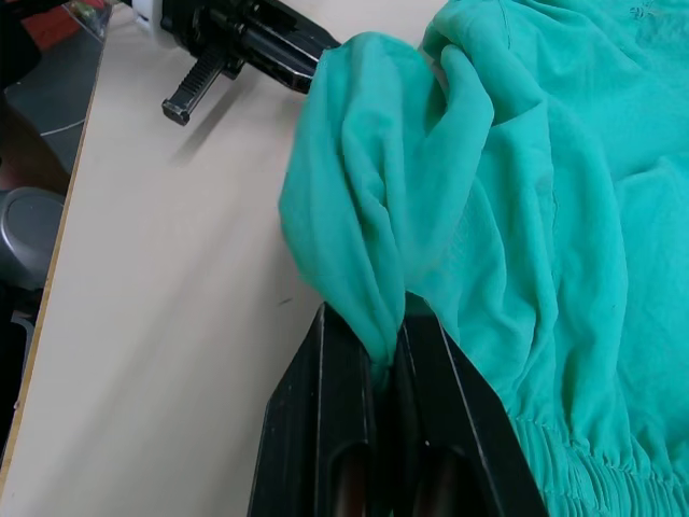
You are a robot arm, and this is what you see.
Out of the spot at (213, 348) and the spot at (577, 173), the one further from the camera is the spot at (213, 348).
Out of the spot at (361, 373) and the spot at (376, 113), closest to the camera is the spot at (361, 373).
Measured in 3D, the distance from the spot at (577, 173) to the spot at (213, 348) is 6.3 inches.
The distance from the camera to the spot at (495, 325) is 4.3 inches.
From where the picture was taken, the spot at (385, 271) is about 2.9 inches away.
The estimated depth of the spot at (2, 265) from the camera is 13.6 inches.
